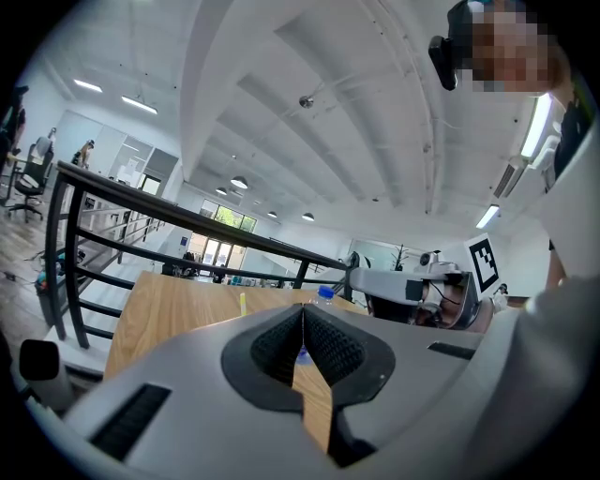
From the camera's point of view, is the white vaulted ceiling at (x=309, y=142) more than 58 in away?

yes

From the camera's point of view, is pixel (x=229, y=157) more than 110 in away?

yes

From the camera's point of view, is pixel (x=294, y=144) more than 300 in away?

no

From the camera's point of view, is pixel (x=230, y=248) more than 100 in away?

yes

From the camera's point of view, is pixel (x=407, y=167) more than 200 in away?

no

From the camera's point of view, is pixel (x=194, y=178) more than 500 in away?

no

